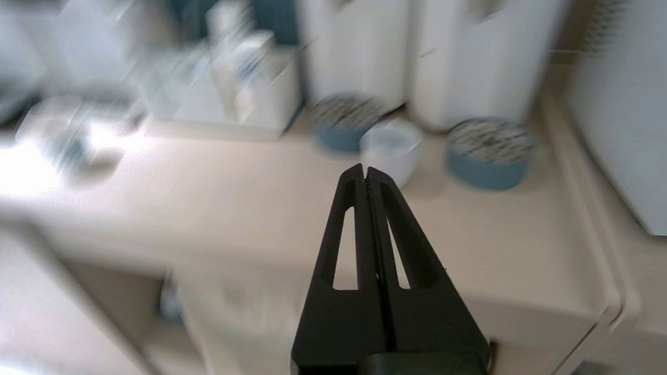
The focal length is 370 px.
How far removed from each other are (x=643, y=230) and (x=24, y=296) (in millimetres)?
1115

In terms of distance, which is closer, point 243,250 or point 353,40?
point 243,250

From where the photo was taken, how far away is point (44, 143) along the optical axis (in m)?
0.55

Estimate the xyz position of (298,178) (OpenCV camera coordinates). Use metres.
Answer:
(-0.053, -0.015, 0.565)

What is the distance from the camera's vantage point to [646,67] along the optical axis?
17.81 inches

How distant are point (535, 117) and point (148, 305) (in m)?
0.94

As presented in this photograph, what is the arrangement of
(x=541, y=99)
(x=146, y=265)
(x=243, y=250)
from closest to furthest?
(x=243, y=250), (x=146, y=265), (x=541, y=99)

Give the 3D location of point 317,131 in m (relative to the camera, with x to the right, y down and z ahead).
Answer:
(-0.025, -0.093, 0.609)

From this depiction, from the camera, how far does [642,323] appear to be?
36.5 cm

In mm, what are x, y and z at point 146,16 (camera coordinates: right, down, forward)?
(-330, -303, 650)

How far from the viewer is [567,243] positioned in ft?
1.46

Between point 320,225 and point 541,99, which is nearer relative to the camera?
point 320,225

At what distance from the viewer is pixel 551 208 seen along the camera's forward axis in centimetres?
48.9

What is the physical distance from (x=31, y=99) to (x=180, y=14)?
0.34 meters

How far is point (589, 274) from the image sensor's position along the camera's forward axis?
395 mm

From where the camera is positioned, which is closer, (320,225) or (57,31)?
(320,225)

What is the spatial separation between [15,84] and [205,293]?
0.58 m

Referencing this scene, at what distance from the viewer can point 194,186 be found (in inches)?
22.03

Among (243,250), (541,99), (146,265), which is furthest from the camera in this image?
(541,99)

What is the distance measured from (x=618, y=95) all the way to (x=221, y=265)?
0.59 metres

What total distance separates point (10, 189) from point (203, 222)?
348mm

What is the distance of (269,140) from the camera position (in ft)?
2.12

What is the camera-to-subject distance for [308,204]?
0.52m
